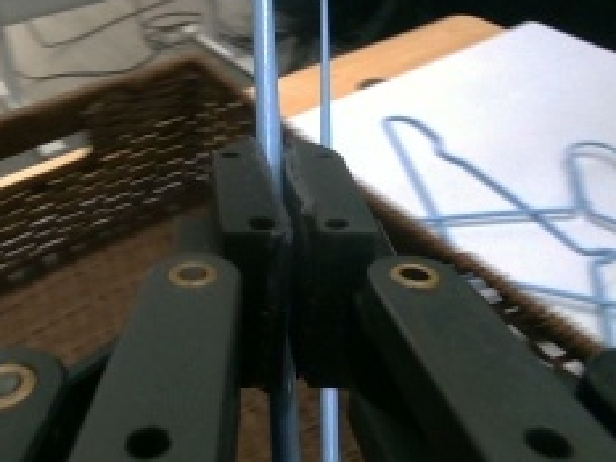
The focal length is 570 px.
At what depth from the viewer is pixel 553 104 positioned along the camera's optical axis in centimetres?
61.6

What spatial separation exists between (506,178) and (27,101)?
159.6 cm

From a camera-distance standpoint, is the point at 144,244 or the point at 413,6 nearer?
the point at 144,244

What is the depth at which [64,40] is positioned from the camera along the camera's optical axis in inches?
80.72

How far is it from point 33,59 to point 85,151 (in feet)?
6.032

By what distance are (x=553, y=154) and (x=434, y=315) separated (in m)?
0.518

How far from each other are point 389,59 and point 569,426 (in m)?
0.691

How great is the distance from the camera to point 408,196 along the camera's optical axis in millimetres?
478

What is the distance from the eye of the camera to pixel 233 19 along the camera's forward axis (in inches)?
88.27

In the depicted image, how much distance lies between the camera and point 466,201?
0.479 meters

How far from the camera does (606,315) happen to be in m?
0.400

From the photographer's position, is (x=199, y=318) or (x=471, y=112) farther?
(x=471, y=112)

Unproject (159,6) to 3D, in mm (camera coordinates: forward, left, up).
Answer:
(2356, 625, 948)

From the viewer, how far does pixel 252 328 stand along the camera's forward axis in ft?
0.294

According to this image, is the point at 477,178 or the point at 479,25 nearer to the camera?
the point at 477,178

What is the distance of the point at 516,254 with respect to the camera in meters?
0.437

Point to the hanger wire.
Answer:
(263,43)

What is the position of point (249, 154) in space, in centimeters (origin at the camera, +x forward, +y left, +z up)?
(11.3, 1.2, 1.5)
